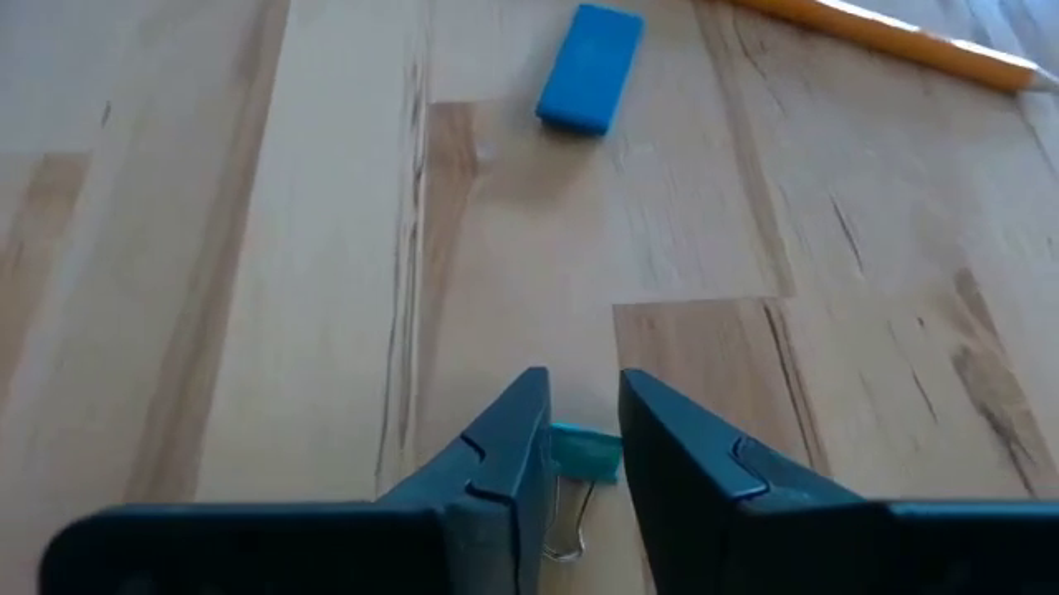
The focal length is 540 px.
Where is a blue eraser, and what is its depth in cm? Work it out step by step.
Location: (593, 60)
Edge pixels: (558, 56), (624, 82)
Span in pixels = sqrt((624 - 558)^2 + (82 - 56)^2) = 71 px
Actual span ≈ 1.9 cm
Distance from the camera = focal length * actual span / span in pixels = 540 * 1.9 / 71 = 14.5 cm
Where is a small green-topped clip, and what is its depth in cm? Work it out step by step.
Location: (586, 448)
Edge pixels: (580, 555), (587, 428)
Span in pixels = sqrt((587 - 580)^2 + (555 - 428)^2) = 127 px
Actual span ≈ 2.3 cm
Distance from the camera = focal length * actual span / span in pixels = 540 * 2.3 / 127 = 9.8 cm
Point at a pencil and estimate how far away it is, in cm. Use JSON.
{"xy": [1001, 71], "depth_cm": 14.5}
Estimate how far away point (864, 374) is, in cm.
11.1
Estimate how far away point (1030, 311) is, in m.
0.12
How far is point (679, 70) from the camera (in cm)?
14.9
